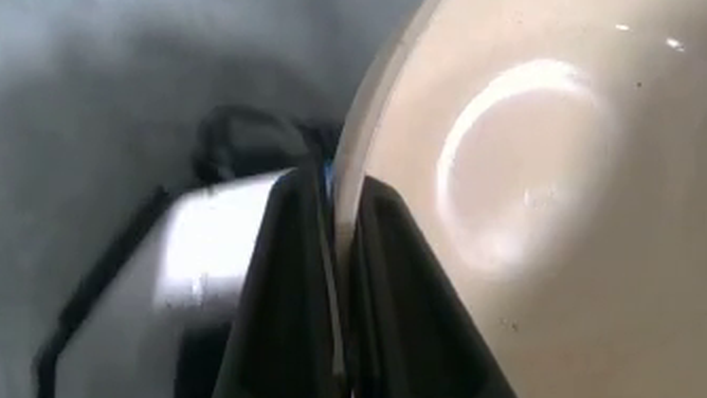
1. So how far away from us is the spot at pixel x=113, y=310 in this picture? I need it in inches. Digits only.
17.6
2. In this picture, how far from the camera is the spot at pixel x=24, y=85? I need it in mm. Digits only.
597
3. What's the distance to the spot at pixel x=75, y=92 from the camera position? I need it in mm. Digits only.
619
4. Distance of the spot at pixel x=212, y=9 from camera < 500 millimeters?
nope
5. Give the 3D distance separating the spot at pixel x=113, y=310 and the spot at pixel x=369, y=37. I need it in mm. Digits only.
429
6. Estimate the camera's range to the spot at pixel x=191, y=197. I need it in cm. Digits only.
45.3
